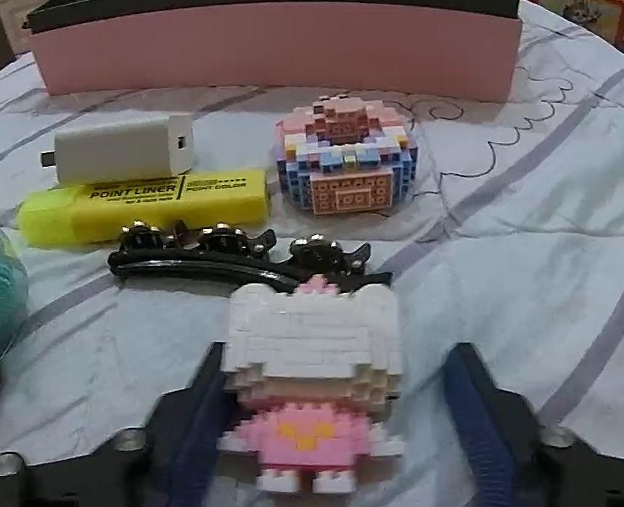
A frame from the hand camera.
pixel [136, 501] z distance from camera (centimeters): 6.5
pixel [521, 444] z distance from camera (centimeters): 7.5
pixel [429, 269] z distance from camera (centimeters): 13.6
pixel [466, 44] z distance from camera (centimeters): 18.1
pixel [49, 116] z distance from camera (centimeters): 21.9
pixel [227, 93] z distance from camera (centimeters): 21.6
